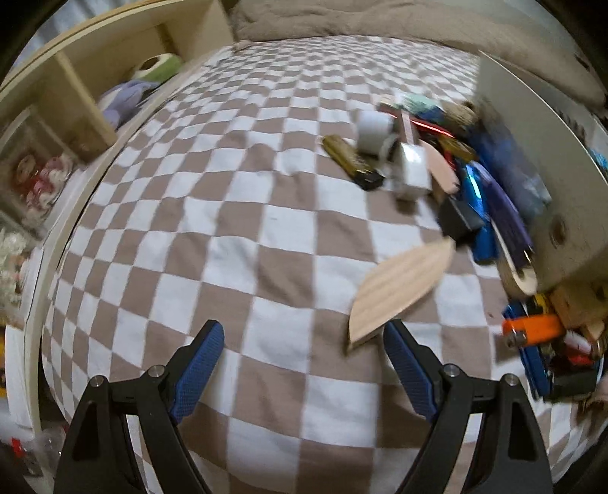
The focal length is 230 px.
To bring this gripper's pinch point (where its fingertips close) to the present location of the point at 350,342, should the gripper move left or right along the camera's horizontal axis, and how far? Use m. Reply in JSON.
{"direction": "right", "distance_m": 0.027}

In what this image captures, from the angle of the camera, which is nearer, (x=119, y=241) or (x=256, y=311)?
(x=256, y=311)

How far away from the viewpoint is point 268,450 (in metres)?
0.094

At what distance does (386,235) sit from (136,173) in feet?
1.008

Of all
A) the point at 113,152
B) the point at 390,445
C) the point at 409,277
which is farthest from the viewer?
the point at 113,152

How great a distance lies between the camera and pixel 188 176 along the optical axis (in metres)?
0.212

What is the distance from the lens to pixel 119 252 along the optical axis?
0.177 meters

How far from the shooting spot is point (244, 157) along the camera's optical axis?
0.702 feet

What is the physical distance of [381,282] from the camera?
0.132 metres

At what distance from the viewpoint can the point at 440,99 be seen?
0.260 m

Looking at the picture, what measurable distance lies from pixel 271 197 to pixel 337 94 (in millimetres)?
237

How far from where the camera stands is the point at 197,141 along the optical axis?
247mm

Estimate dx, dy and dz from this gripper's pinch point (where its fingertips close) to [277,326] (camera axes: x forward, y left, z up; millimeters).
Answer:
(1, 14, -3)

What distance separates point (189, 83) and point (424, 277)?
2.065ft

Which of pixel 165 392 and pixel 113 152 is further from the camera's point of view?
pixel 113 152

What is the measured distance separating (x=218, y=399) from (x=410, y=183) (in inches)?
7.52

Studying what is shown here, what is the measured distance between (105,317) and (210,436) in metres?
0.137

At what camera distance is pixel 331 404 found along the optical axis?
10.7cm

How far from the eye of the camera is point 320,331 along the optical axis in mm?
128

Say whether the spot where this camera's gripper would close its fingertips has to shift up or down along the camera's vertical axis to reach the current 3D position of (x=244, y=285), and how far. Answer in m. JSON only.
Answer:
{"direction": "up", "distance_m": 0.019}

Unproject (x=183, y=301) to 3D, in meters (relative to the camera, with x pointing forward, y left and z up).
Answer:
(0.145, 0.082, -0.028)

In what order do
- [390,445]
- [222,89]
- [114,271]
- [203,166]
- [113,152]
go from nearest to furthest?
[390,445] < [114,271] < [203,166] < [113,152] < [222,89]

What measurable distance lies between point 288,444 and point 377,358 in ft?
0.226

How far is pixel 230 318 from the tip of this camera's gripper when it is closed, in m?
0.044

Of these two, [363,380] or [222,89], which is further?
[222,89]

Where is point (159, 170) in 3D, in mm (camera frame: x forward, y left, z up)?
(229, 171, 110)

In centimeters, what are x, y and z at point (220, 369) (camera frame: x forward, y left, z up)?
(12.0, 4.8, -6.4)
